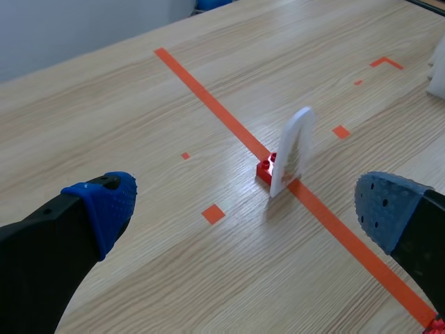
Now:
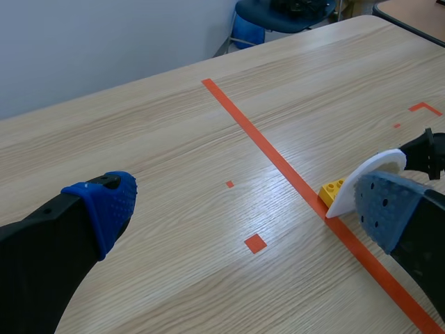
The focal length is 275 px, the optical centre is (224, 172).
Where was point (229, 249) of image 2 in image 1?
[186, 222]
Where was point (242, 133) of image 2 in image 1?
[197, 102]
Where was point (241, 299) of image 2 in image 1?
[200, 271]
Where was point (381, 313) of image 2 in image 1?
[342, 270]
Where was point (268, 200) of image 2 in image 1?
[225, 169]
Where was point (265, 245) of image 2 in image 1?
[223, 215]
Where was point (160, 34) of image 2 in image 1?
[118, 9]
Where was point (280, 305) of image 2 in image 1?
[240, 273]
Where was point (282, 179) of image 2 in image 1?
[240, 145]
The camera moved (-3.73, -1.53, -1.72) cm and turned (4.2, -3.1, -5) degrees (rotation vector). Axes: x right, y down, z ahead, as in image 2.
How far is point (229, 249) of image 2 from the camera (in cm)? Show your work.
Match in image 1: (186, 222)
Lens distortion: small
Without the rotation = (186, 222) rotated by (-4.2, 3.1, 5) degrees = (195, 240)
Shift in x = 195 - 229 = -34 px
Pixels from centre = 195 - 224 = -29 px
Depth = (focal length × move right - pixels from centre × move ahead) / shift = (275 × (-3.73) - (-29) × (-1.72)) / (-34) = (-1025.75 - 49.88) / (-34) = -1075.63 / (-34) = 31.6 cm
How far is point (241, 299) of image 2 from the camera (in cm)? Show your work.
Match in image 1: (200, 271)
Lens distortion: small
Without the rotation = (200, 271) rotated by (-4.2, 3.1, 5) degrees = (205, 292)
Shift in x = 205 - 241 = -36 px
Pixels from centre = 205 - 224 = -19 px
Depth = (focal length × move right - pixels from centre × move ahead) / shift = (275 × (-3.73) - (-19) × (-1.72)) / (-36) = (-1025.75 - 32.68) / (-36) = -1058.43 / (-36) = 29.4 cm
